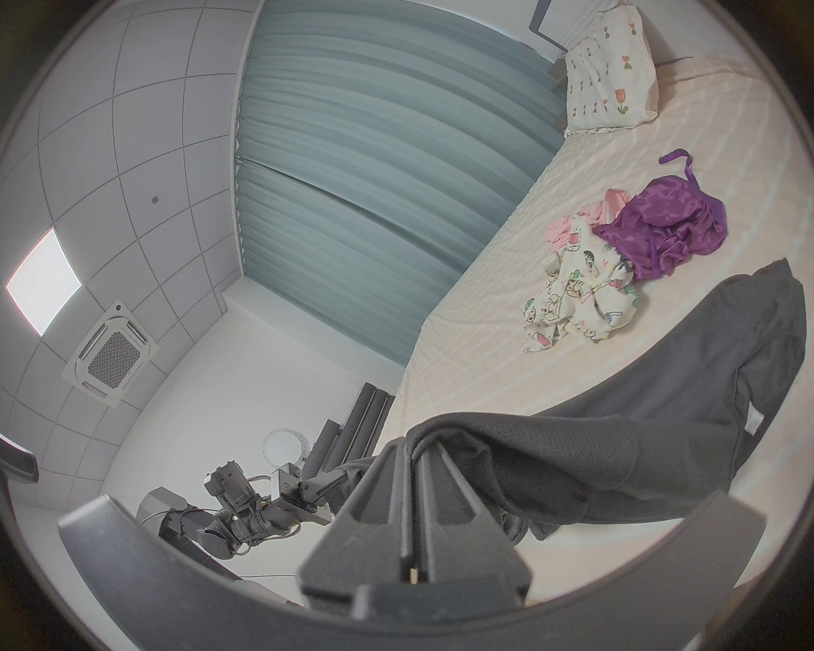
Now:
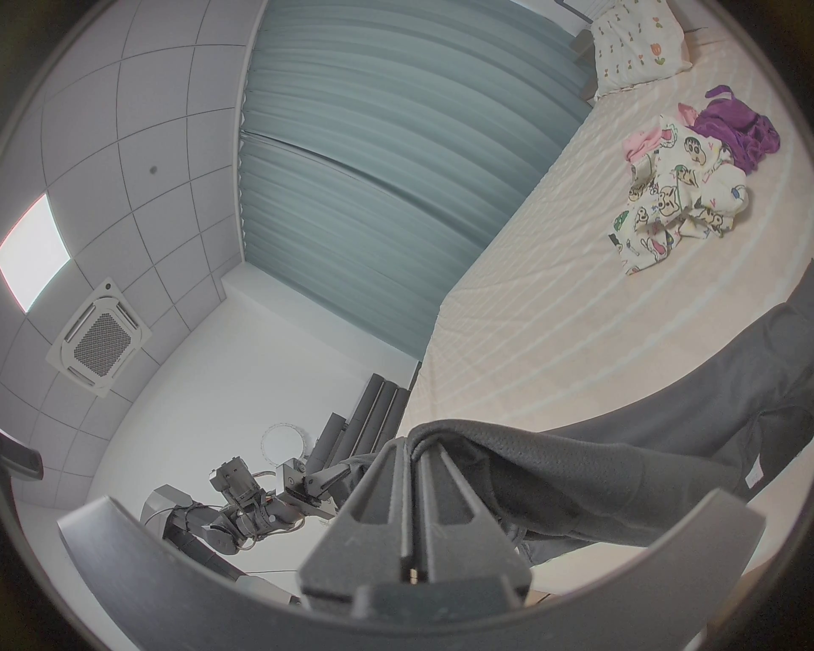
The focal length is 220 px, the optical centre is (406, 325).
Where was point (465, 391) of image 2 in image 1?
[422, 415]
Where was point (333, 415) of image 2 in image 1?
[329, 421]
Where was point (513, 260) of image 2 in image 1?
[472, 302]
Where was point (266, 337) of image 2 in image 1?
[265, 348]
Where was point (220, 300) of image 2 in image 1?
[221, 313]
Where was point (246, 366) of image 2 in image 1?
[248, 376]
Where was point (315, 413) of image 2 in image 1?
[311, 418]
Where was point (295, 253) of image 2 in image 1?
[291, 271]
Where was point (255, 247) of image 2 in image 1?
[253, 263]
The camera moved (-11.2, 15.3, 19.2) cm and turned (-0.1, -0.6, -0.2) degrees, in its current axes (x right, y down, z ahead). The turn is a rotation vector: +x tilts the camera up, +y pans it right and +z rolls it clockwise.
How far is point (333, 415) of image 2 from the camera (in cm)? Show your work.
In image 1: (329, 421)
Lens distortion: small
Corrected for the turn = (329, 421) rotated by (0.1, 0.6, 0.2) degrees = (331, 420)
Parallax in y = 420 - 415 = 5 px, too small to triangulate
Depth ~ 214.9 cm
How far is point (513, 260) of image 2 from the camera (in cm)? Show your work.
In image 1: (472, 302)
Lens distortion: too large to triangulate
Depth ~ 81.3 cm
